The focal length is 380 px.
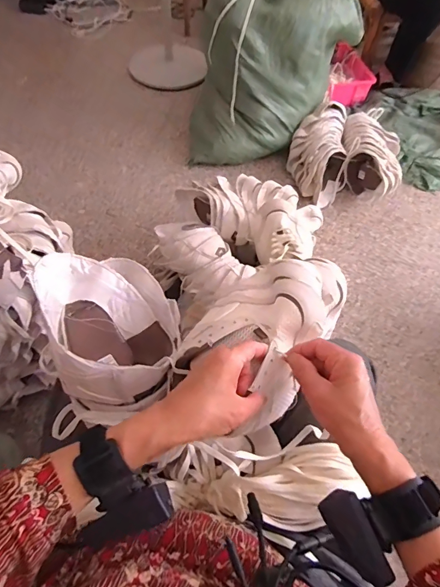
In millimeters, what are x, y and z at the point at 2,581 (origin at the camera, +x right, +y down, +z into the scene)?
(-155, 206, 275)

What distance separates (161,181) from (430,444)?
3.696 ft

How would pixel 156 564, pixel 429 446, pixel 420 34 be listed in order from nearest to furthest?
pixel 156 564 < pixel 429 446 < pixel 420 34

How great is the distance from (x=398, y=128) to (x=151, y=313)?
1.47 metres

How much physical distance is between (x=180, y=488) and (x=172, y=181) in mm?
1077

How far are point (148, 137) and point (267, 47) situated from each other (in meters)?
0.55

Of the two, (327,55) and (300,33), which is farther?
(327,55)

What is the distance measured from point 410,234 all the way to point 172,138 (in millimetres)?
921

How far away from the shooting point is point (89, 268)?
1.627ft

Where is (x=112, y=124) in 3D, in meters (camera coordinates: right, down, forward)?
(-0.423, -0.665, 1.501)

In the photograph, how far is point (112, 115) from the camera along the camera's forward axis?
1.54 m

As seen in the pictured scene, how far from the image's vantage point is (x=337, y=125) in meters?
1.33

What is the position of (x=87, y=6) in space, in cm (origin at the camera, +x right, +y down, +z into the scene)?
(-69.9, -151.9, 202.3)

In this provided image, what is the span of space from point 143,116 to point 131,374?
138.6 cm

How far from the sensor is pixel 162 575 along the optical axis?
331 millimetres

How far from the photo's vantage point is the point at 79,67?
5.490 feet

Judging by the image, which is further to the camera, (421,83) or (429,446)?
(421,83)

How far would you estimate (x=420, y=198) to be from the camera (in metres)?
1.34

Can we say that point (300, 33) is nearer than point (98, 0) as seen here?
Yes

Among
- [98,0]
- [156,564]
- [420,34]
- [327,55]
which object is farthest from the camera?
[98,0]

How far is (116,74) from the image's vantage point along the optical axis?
1684 millimetres

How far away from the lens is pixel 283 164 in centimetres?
142.6

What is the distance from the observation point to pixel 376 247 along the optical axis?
122.3 centimetres
